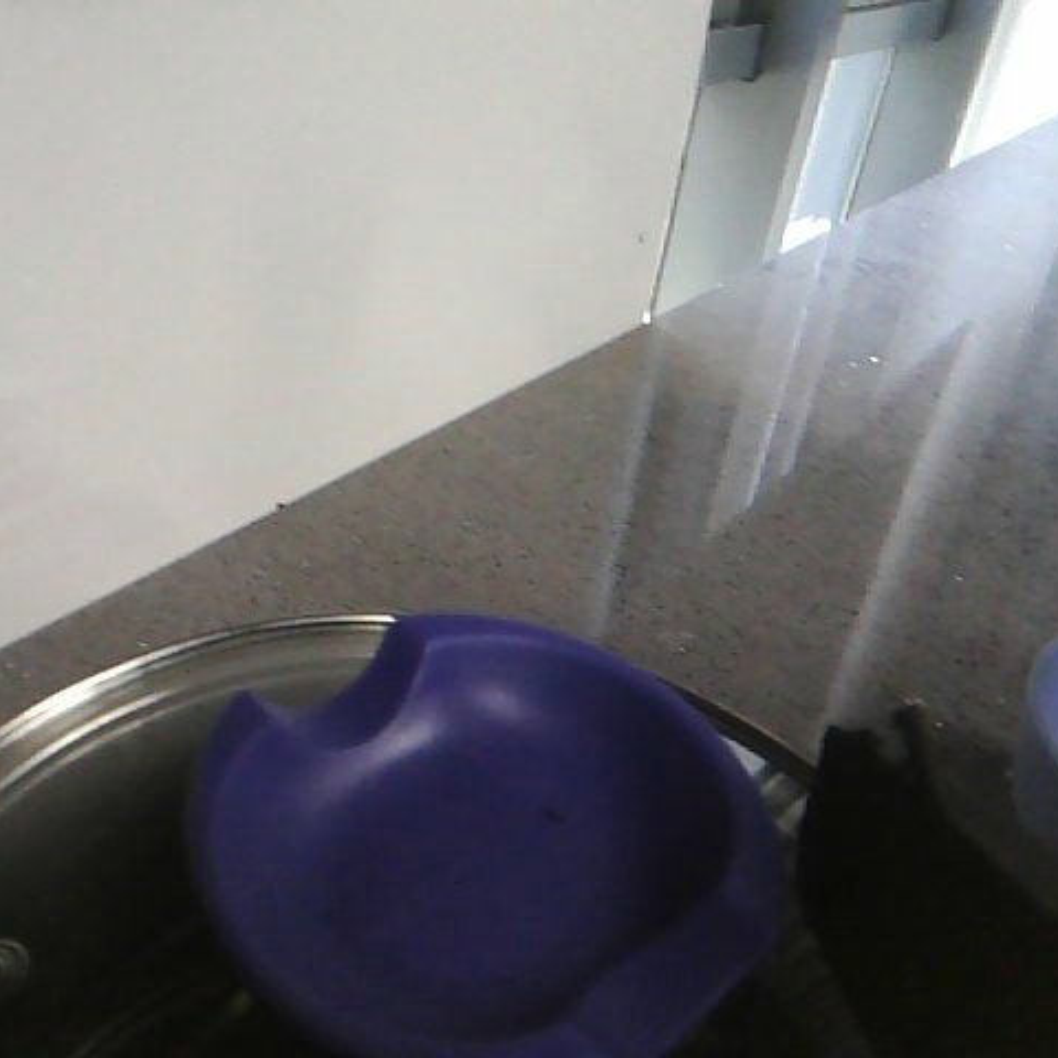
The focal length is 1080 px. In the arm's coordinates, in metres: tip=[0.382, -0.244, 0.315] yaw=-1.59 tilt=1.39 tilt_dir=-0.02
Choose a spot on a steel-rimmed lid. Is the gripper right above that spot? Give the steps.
Steel-rimmed lid: pixel (117, 730)
Where the gripper would land: (397, 807)
Error right in the image: about -0.046 m
Error up in the image: about 0.058 m
Image right, in the arm's axes = (cos(yaw), sin(yaw)) = (cos(-1.59), sin(-1.59)) = (-0.019, -1.000)
Image up, in the arm's axes = (-sin(yaw), cos(yaw)) = (1.000, -0.019)
Move = error right * image right + error up * image up = -0.046 * (-0.019, -1.000) + 0.058 * (1.000, -0.019) = (0.059, 0.045) m
New position = tip + move = (0.382, -0.244) + (0.059, 0.045) = (0.441, -0.199) m
Length of the move = sqrt(0.059^2 + 0.045^2) = 0.074 m
Lined up (within 0.02 m)? 0.074 >= 0.02, so no
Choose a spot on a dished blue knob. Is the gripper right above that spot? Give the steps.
Dished blue knob: pixel (534, 796)
Where the gripper would land: (397, 807)
Error right in the image: about 0.015 m
Error up in the image: about 0.002 m
Image right, in the arm's axes = (cos(yaw), sin(yaw)) = (cos(-1.59), sin(-1.59)) = (-0.019, -1.000)
Image up, in the arm's axes = (-sin(yaw), cos(yaw)) = (1.000, -0.019)
Move = error right * image right + error up * image up = 0.015 * (-0.019, -1.000) + 0.002 * (1.000, -0.019) = (0.002, -0.015) m
New position = tip + move = (0.382, -0.244) + (0.002, -0.015) = (0.384, -0.259) m
Length of the move = sqrt(0.002^2 + (-0.015)^2) = 0.015 m
Lined up (within 0.02 m)? 0.015 < 0.02, so yes
